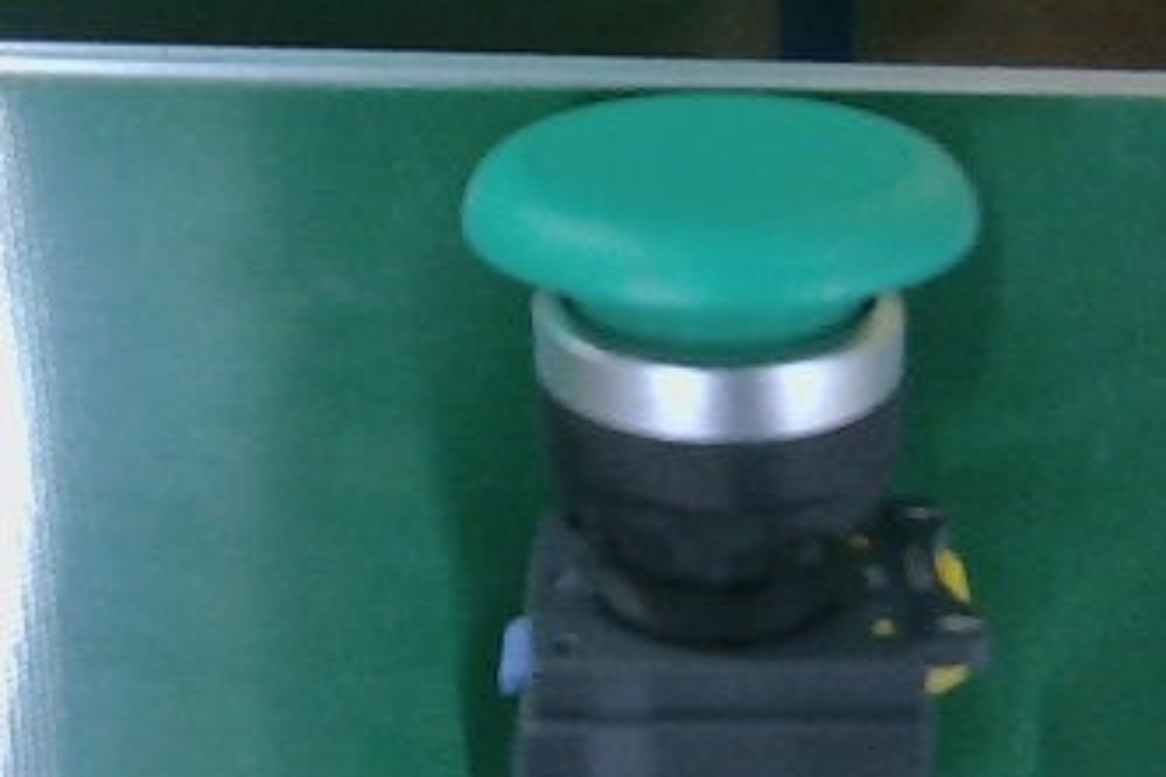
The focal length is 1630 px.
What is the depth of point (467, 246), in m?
0.15
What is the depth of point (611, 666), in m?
0.13
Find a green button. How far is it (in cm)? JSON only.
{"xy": [719, 229], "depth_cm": 12.5}
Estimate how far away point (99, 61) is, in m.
0.14
